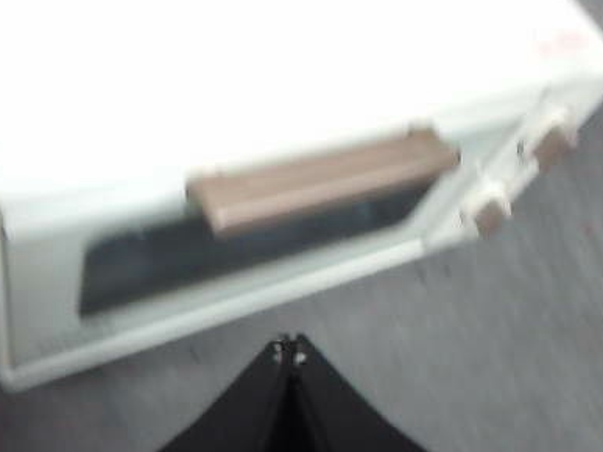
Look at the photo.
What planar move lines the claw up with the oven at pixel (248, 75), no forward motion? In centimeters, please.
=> Left: 1.9 centimeters, up: 1.8 centimeters.
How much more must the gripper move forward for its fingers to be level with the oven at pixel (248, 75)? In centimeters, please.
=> 21.9 centimeters.
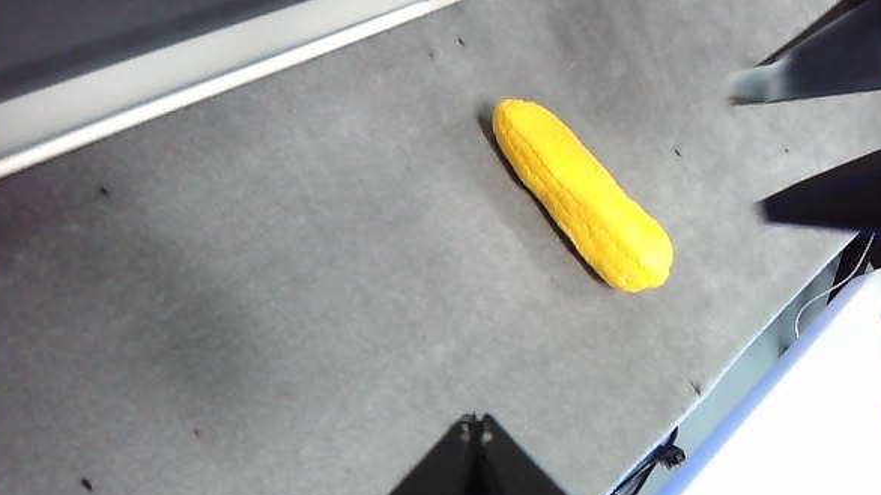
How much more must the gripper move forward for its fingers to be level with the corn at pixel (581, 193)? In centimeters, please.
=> 26.7 centimeters.
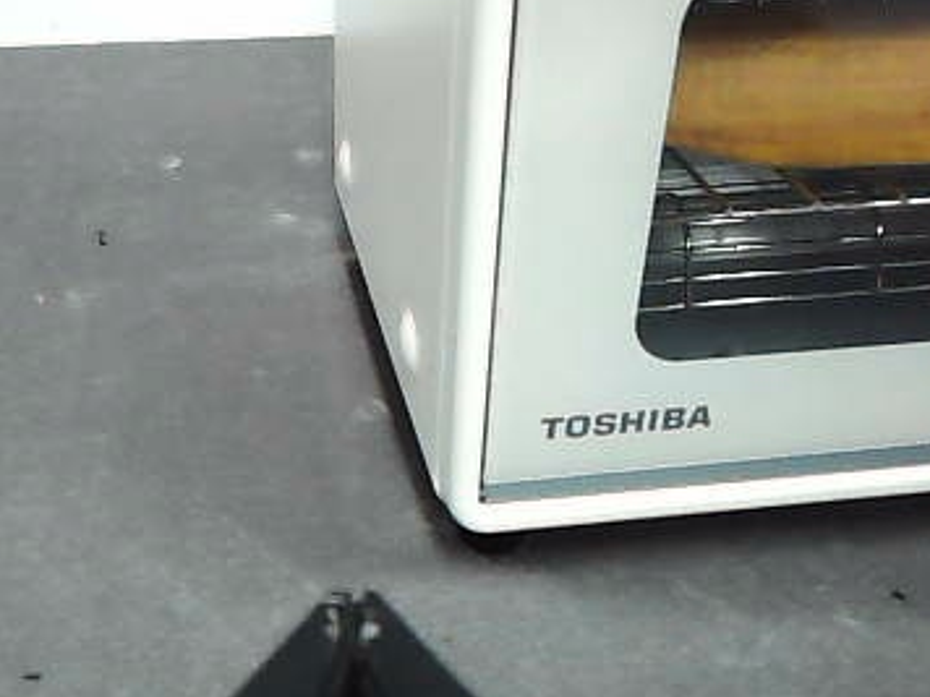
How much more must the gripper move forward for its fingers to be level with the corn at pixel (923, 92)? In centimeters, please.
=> 15.8 centimeters.
